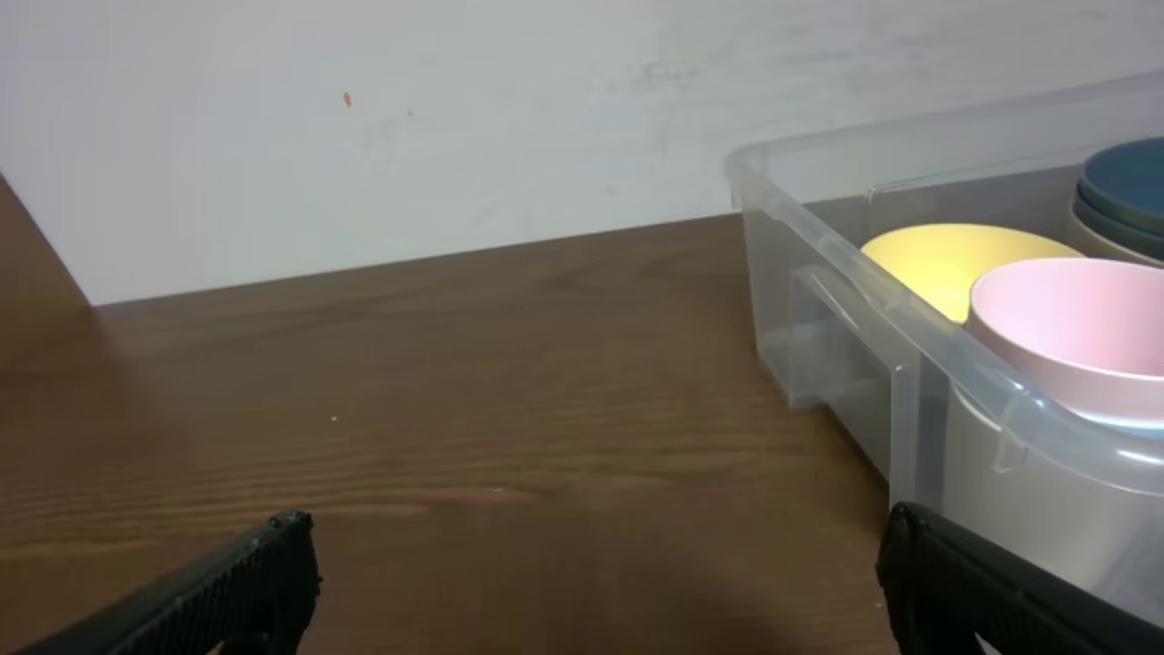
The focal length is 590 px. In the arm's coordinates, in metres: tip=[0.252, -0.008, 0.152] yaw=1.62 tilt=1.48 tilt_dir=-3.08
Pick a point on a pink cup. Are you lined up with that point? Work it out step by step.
Pink cup: pixel (1073, 328)
Where the gripper would land, going straight down: below the image
Offset right in the image ≈ 0.165 m
Offset up in the image ≈ 0.108 m
Image right, in the arm's axes = (cos(yaw), sin(yaw)) = (cos(1.62), sin(1.62)) = (-0.049, 0.999)
Image up, in the arm's axes = (-sin(yaw), cos(yaw)) = (-0.999, -0.049)
Move = offset right × image right + offset up × image up = 0.165 × (-0.049, 0.999) + 0.108 × (-0.999, -0.049) = (-0.116, 0.160) m
Target = tip + move = (0.252, -0.008) + (-0.116, 0.160) = (0.136, 0.152) m
Length of the move = √((-0.116)² + 0.160²) = 0.198 m
Lined up (within 0.02 m)? 0.198 ≥ 0.02, so no
